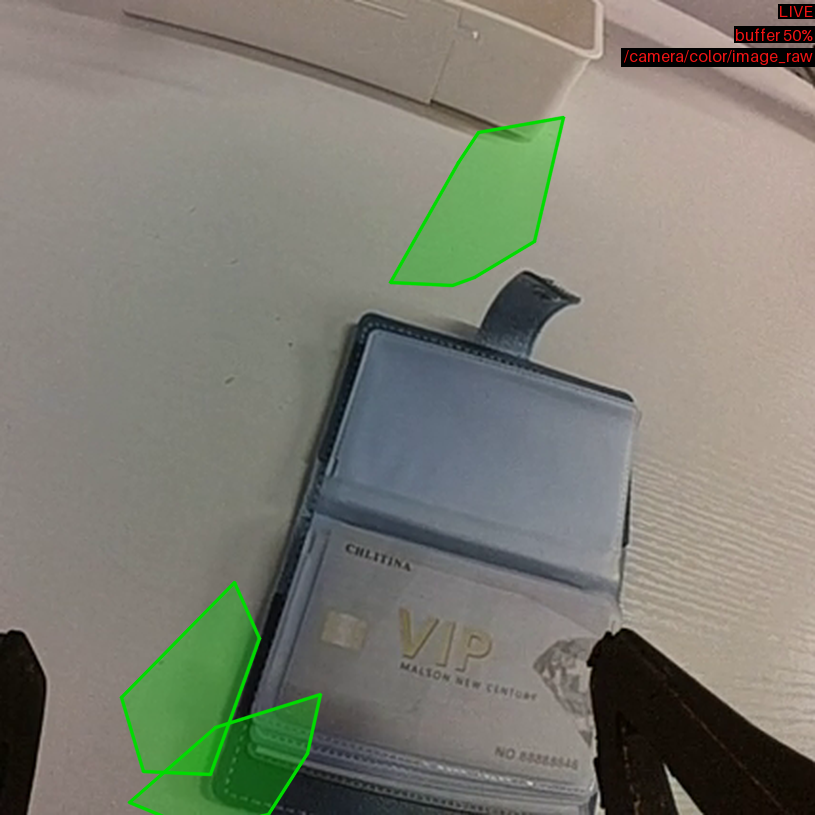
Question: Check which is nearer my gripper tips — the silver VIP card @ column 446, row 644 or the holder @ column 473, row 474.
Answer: the silver VIP card

